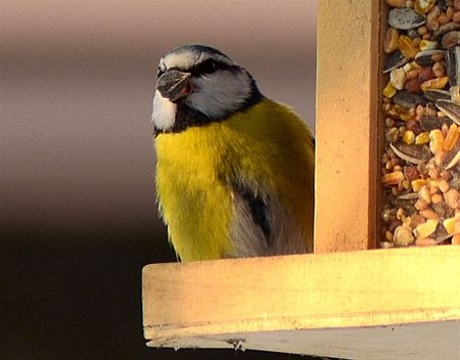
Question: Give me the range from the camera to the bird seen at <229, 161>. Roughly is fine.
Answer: 64 centimetres

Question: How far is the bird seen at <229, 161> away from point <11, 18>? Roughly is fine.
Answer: 21 centimetres

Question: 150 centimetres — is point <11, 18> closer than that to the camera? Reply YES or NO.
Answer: YES

